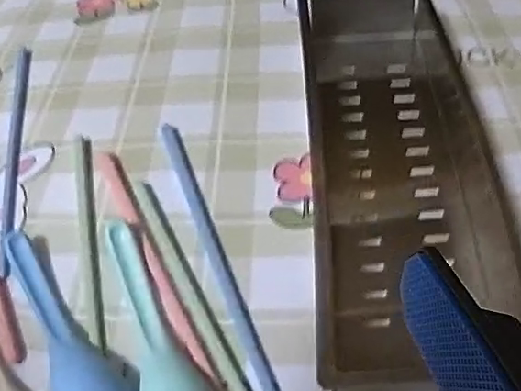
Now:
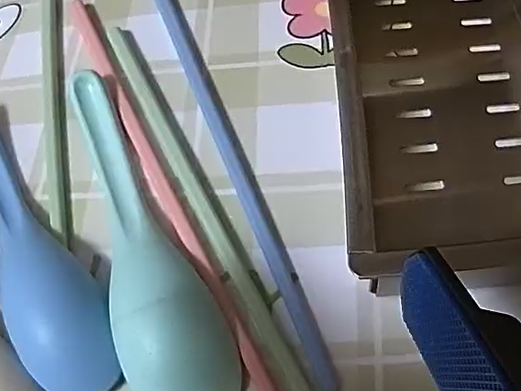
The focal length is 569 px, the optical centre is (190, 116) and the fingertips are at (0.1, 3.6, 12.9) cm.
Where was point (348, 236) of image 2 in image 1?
[316, 358]
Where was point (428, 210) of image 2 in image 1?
[377, 337]
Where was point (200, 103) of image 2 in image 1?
[207, 251]
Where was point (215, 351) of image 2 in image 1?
out of view
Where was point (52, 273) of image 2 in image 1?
[92, 374]
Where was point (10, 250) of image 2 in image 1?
[57, 355]
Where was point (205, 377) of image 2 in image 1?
out of view
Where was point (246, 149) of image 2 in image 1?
[242, 290]
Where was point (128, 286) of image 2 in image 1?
[153, 389]
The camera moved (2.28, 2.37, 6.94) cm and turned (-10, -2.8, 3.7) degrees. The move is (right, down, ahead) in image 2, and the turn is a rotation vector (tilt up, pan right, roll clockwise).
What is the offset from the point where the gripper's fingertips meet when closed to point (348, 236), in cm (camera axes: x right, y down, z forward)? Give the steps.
Same point in image 1: (316, 358)
Lens distortion: too large to triangulate
Depth ≈ 14.7 cm
Right of the camera ≈ 4.3 cm
Down from the camera ≈ 3.2 cm
From the fingertips = (right, down, depth) − fingertips = (4.3, 3.2, 14.7) − (0.1, 3.6, 12.9) = (4.2, -0.4, 1.8) cm
Between the fingers? no
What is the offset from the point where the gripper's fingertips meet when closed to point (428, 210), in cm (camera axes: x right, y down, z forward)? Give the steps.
Same point in image 1: (377, 337)
Lens distortion: too large to triangulate
Depth ≈ 18.4 cm
Right of the camera ≈ 8.3 cm
Down from the camera ≈ 3.3 cm
From the fingertips = (right, down, depth) − fingertips = (8.3, 3.3, 18.4) − (0.1, 3.6, 12.9) = (8.2, -0.3, 5.5) cm
Between the fingers? no
